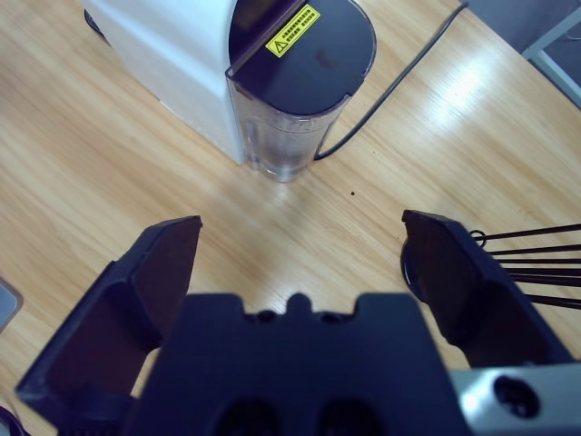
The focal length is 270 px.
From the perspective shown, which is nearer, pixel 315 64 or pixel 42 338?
pixel 315 64

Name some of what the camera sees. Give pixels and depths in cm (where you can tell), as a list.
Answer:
- machine (163, 45): 19.2 cm
- cable (390, 86)

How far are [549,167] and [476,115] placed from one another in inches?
5.49

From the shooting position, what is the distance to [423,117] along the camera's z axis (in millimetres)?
377

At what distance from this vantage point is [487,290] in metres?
0.071

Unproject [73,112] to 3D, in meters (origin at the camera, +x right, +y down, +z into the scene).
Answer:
(-0.269, -0.142, 0.316)

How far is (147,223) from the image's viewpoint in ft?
1.032

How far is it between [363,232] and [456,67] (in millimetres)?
286

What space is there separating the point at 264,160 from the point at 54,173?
24.7 cm

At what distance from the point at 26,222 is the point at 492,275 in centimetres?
42.4

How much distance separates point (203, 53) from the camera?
6.61 inches

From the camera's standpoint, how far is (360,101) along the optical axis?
1.202ft

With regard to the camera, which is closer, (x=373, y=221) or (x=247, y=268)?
(x=247, y=268)

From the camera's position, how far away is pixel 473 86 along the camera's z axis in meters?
0.392

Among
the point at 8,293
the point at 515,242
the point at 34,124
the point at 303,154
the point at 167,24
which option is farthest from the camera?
the point at 515,242

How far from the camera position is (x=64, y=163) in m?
0.309

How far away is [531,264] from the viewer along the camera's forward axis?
14.79 inches

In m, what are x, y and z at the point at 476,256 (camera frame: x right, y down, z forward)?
(0.051, 0.007, 0.077)
